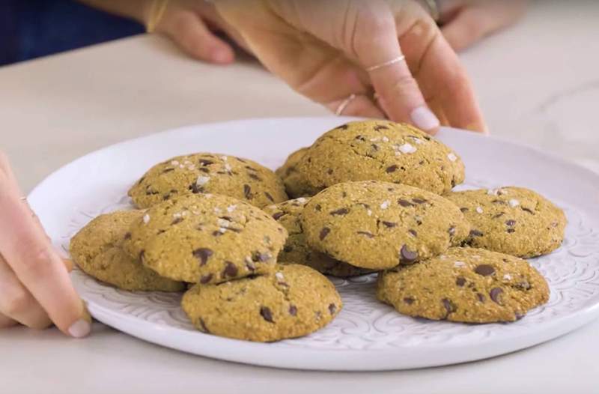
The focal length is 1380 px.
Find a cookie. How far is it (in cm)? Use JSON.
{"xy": [465, 287], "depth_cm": 50.9}
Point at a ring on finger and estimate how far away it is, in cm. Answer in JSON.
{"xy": [386, 64], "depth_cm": 70.2}
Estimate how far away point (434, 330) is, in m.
0.50
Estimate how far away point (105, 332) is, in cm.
51.4
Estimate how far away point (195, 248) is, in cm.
49.9
